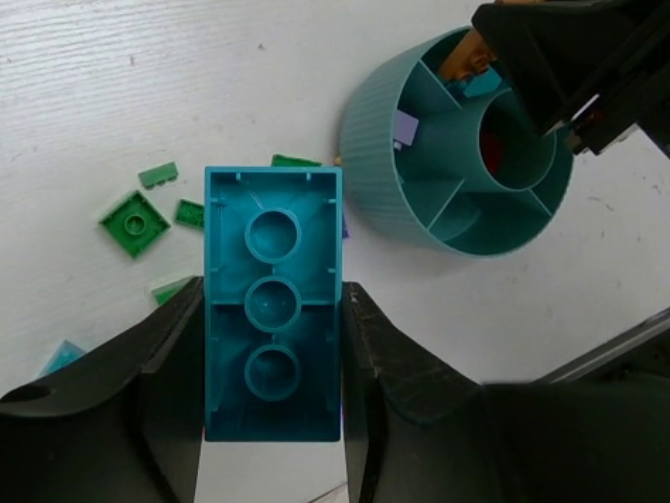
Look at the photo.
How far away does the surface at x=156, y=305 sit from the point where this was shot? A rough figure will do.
0.37m

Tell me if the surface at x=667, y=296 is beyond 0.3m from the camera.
yes

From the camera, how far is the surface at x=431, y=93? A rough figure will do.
0.35m

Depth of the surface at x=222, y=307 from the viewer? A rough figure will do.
0.13m

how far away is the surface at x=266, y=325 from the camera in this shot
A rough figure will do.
0.13m

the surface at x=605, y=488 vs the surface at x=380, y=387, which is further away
the surface at x=380, y=387

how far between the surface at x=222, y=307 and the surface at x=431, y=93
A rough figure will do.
0.26m

